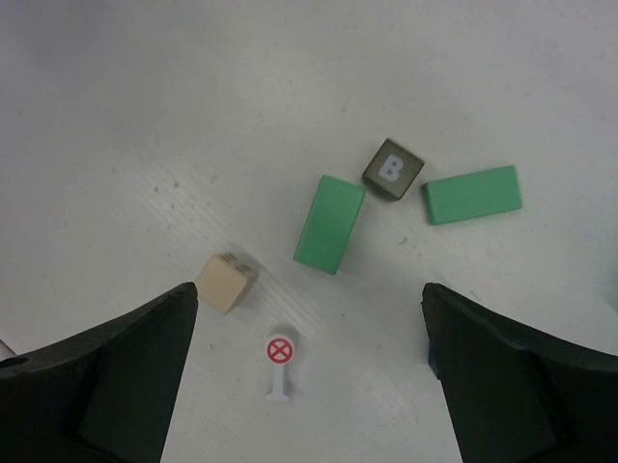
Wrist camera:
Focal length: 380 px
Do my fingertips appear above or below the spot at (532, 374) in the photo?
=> above
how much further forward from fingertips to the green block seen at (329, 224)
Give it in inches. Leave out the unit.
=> 3.2
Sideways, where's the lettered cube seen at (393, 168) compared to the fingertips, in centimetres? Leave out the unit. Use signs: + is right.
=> 4.9
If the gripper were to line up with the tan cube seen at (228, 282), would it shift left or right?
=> left
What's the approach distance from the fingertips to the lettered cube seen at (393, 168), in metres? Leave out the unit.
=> 0.104
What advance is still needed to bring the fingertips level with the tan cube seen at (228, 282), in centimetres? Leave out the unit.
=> 5.5
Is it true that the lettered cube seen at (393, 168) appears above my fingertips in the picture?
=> yep
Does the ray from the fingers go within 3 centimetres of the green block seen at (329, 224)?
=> nope
